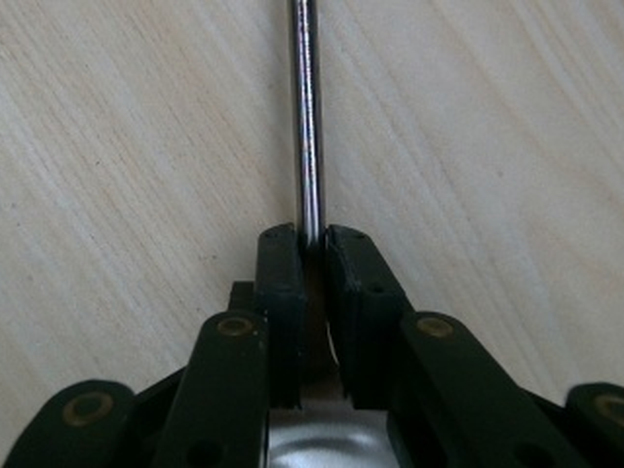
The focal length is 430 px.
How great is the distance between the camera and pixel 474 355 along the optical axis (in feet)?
0.214

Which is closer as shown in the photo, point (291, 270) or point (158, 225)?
point (291, 270)

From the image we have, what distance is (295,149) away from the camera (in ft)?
0.350

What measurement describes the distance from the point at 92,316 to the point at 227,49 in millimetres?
79

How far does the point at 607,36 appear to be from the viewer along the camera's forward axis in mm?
127

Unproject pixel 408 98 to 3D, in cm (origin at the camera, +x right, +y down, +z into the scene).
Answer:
(2.6, -3.7, 11.8)

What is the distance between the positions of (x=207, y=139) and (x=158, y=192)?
0.019 m

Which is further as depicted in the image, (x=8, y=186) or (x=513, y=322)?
(x=513, y=322)

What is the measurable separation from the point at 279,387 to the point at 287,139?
2.55 inches

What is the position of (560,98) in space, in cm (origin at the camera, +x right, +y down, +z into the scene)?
(6.9, -3.8, 12.5)

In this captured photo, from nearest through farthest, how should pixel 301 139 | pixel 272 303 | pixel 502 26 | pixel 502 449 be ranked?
pixel 502 449
pixel 272 303
pixel 301 139
pixel 502 26

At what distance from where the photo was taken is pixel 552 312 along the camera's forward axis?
4.97 inches

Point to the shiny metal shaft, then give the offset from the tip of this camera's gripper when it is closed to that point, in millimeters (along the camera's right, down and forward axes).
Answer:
(307, 117), offset (0, -31, -21)

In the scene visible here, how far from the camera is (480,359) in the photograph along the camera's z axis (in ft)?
0.211

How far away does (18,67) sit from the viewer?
102 mm

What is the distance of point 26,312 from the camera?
0.341 feet

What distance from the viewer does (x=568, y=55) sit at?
125mm

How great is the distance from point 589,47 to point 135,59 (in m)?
0.125
